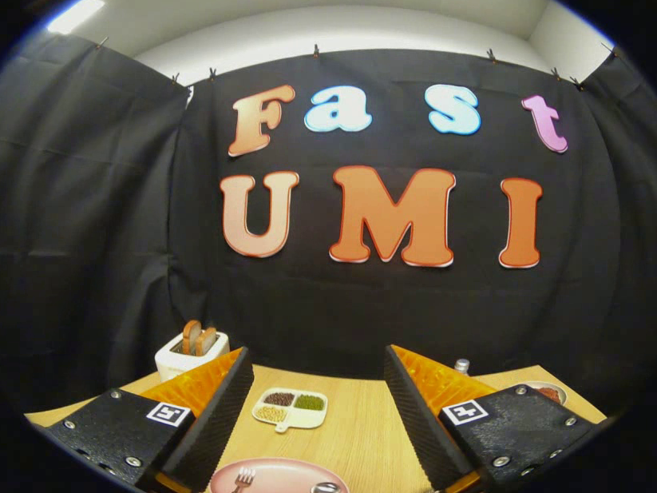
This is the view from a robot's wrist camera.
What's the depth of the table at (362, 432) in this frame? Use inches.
15.8 inches.
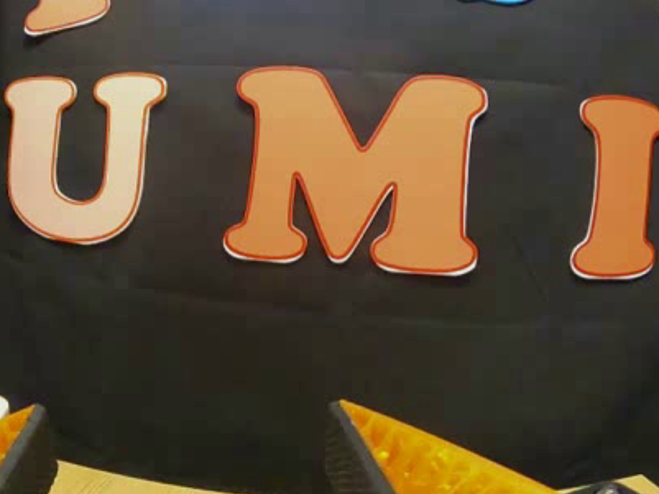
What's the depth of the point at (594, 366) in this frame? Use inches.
30.2 inches.
